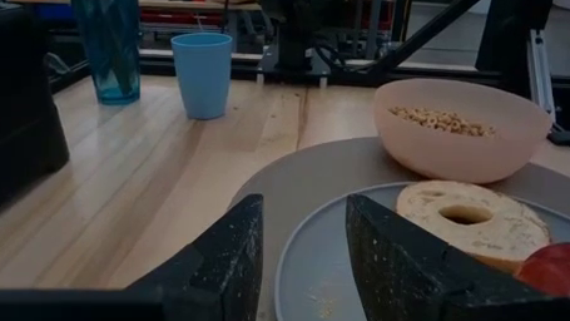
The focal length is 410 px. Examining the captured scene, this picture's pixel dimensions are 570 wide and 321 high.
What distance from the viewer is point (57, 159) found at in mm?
410

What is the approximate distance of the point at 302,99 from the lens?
2.041 feet

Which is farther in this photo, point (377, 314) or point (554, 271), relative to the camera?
point (554, 271)

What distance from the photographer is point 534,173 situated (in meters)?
0.434

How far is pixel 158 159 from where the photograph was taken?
440 mm

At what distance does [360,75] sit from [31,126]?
1.619 ft

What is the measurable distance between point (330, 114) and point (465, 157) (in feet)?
0.768

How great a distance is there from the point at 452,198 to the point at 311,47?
0.436 meters

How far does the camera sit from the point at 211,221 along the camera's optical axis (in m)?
0.347

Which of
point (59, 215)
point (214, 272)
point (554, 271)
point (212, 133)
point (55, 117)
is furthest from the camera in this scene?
point (212, 133)

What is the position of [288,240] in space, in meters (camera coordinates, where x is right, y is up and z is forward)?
(0.002, -0.058, 0.299)

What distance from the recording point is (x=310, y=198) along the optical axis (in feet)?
1.245

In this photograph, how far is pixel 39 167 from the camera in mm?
387

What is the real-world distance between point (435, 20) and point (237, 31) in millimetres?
2389

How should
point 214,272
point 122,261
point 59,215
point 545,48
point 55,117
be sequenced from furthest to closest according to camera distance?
point 545,48 → point 55,117 → point 59,215 → point 122,261 → point 214,272

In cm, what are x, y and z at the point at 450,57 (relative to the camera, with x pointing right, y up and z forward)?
(131.8, 82.6, 323.6)

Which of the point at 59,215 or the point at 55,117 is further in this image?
the point at 55,117

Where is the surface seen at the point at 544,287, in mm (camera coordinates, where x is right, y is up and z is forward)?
(114, -56, 182)

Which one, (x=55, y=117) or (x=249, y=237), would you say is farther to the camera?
(x=55, y=117)

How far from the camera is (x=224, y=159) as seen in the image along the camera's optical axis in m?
0.445

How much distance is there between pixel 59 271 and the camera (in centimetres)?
28.7

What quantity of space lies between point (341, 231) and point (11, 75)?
0.311m

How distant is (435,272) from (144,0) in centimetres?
281.3
